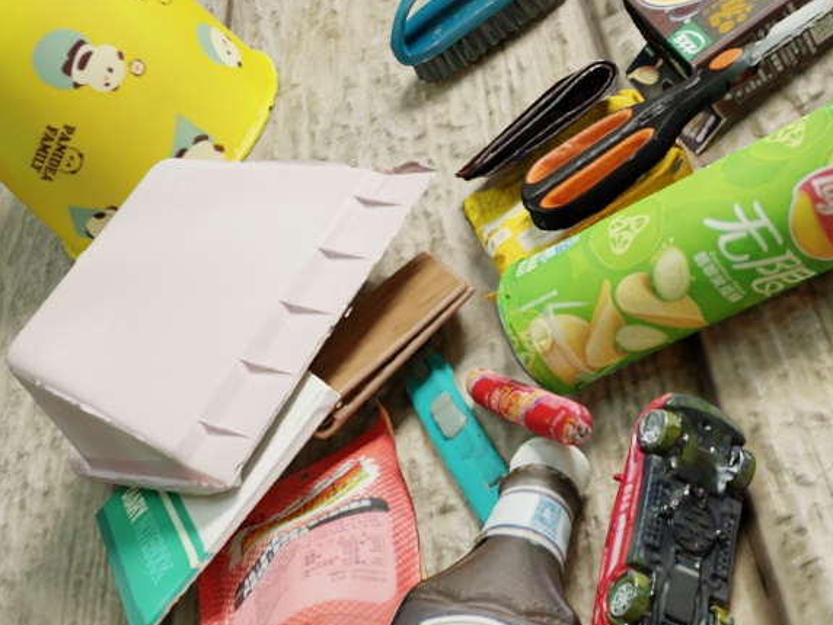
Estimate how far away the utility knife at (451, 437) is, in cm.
67.5
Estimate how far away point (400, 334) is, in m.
0.740
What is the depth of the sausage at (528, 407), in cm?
63.3
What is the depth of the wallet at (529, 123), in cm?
76.8
